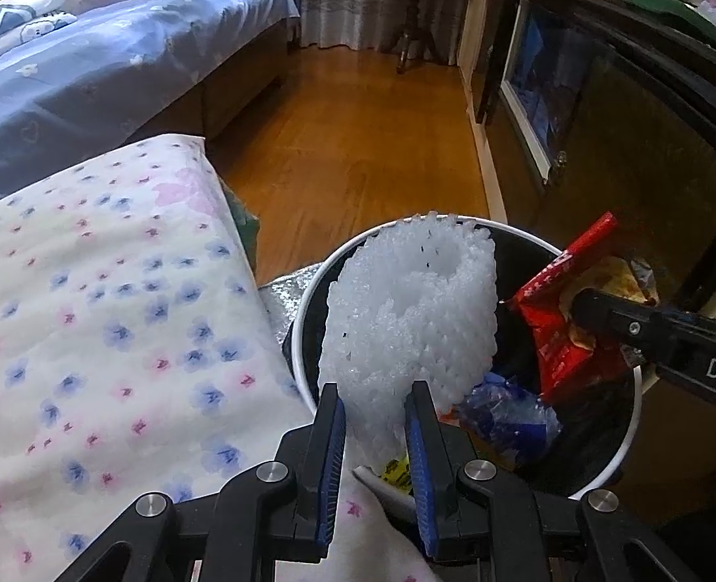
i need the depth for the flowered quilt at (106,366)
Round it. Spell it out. sixteen centimetres
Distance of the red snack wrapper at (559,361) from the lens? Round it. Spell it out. sixteen centimetres
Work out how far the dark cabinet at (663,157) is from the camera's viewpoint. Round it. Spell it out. twenty-seven centimetres
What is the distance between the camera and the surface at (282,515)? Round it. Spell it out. seven centimetres
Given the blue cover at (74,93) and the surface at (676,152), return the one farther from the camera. the blue cover at (74,93)
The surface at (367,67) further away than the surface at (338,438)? yes
